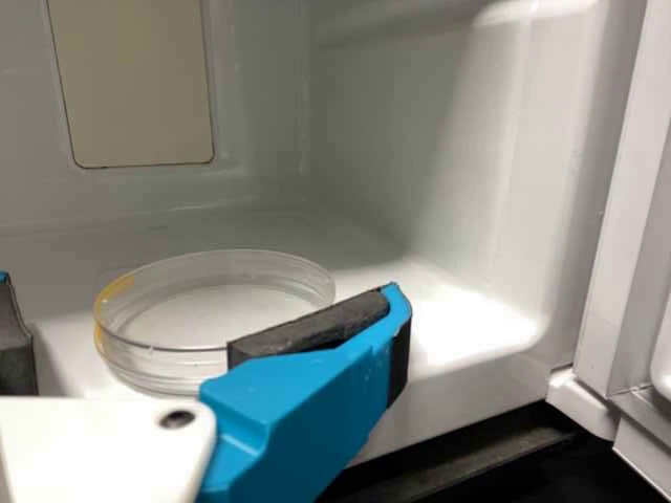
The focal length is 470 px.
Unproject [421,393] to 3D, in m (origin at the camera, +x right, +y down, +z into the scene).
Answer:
(0.035, 0.056, 0.180)

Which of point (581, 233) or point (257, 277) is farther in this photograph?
point (257, 277)

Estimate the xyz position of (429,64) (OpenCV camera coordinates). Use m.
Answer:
(0.051, -0.096, 0.248)

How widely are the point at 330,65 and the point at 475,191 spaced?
0.634 feet

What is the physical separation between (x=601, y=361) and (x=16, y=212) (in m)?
0.386

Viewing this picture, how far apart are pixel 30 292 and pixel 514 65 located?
0.262m

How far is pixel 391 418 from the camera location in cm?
17.7

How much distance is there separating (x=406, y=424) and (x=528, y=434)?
6.6 cm

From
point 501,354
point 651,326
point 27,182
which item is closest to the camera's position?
point 651,326

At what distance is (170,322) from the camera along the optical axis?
207 mm

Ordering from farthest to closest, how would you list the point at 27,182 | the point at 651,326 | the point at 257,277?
1. the point at 27,182
2. the point at 257,277
3. the point at 651,326

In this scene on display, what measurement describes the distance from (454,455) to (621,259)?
0.329 ft

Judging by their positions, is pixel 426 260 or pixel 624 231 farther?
pixel 426 260

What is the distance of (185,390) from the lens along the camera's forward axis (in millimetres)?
164

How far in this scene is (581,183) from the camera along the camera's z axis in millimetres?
174

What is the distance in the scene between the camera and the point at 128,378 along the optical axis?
0.564 feet

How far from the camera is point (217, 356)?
163mm

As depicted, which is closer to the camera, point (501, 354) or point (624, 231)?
point (624, 231)

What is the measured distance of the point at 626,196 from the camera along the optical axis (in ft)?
0.532

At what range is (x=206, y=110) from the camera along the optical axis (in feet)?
1.265

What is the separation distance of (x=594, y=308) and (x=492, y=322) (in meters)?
0.041

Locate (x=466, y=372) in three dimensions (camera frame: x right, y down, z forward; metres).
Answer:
(0.053, 0.049, 0.186)

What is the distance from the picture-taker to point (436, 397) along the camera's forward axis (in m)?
0.184
